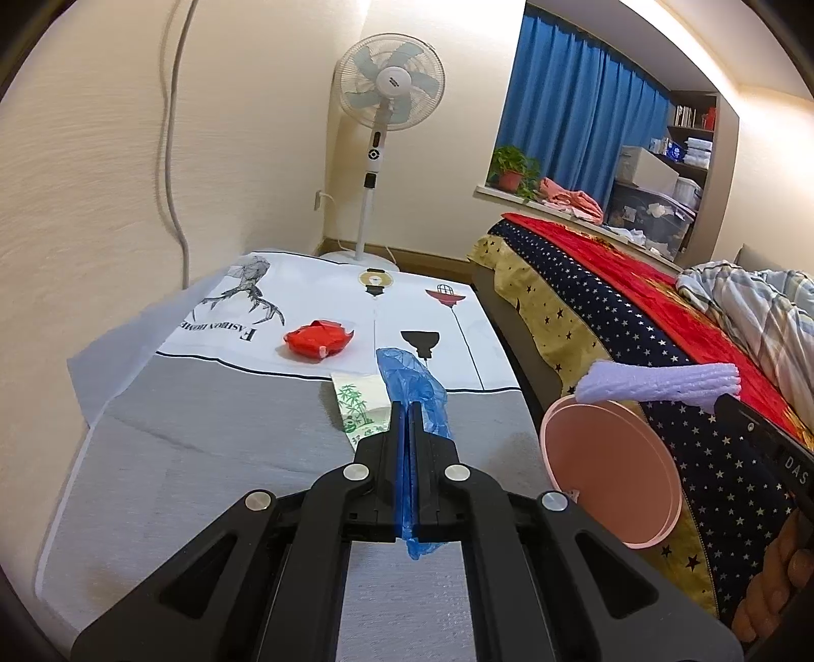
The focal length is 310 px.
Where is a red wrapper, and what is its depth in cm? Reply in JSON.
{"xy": [323, 338], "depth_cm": 36.4}
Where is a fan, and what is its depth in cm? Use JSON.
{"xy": [388, 81], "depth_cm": 88.0}
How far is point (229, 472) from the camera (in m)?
0.21
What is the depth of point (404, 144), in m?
1.31
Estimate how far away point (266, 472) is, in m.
0.23
